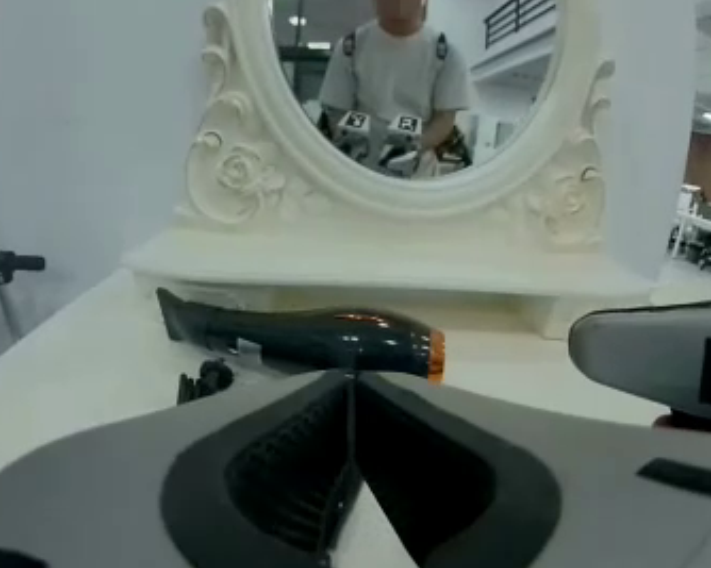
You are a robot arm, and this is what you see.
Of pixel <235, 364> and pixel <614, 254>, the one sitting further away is pixel <614, 254>.
